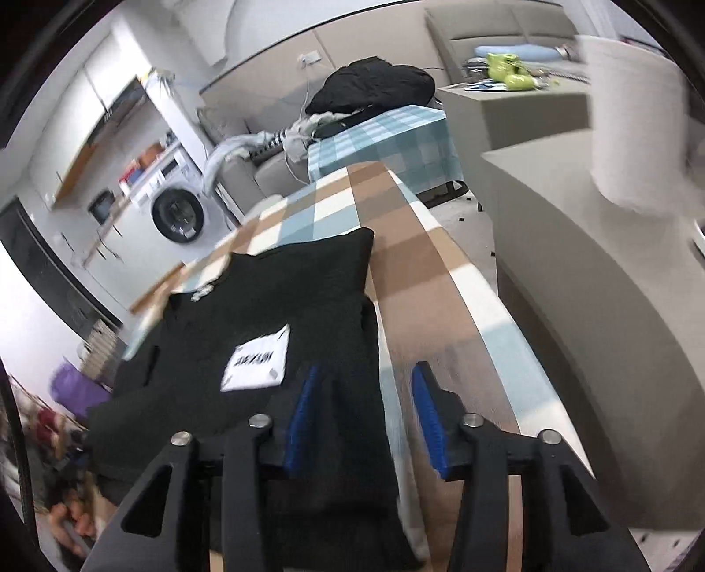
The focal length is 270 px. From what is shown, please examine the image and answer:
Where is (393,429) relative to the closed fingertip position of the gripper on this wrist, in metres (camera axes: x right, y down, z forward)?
(0.021, 0.048, 0.036)

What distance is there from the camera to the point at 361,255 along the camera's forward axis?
0.280 meters

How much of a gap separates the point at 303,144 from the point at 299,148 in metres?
0.041

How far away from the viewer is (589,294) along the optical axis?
0.137m

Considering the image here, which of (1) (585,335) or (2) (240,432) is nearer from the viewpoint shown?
(2) (240,432)

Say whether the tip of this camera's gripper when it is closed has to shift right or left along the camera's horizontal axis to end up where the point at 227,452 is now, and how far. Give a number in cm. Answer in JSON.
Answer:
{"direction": "left", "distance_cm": 3.8}

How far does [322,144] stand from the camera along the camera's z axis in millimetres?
1340

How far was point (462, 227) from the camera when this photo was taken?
3.294 feet

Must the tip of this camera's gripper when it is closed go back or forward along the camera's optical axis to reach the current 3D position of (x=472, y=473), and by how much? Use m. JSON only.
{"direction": "back", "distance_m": 0.072}

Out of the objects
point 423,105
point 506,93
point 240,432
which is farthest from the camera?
point 423,105

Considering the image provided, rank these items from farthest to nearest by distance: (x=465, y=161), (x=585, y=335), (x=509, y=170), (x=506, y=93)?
(x=465, y=161), (x=506, y=93), (x=509, y=170), (x=585, y=335)

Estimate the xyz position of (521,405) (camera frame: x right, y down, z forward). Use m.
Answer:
(0.101, 0.064, 0.138)

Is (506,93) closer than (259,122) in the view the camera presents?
Yes

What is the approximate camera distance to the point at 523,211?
0.647ft

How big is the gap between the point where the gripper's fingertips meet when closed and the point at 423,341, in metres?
0.085

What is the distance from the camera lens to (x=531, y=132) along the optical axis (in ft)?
1.407

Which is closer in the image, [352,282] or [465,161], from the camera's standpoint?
[352,282]

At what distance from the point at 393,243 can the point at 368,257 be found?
0.111 feet

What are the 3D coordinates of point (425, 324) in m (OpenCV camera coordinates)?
(0.051, 0.017, 0.208)

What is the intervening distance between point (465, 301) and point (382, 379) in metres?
0.091

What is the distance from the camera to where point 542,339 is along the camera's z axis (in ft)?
0.817

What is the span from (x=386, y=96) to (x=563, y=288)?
5.608ft

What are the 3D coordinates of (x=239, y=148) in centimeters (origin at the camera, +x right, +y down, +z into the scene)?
(-86.9, -111.5, 156.6)

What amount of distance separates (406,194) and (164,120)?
309.1 cm

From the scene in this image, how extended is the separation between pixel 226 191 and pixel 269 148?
1.455 ft

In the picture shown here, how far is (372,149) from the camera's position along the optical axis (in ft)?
3.167

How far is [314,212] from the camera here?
43.7cm
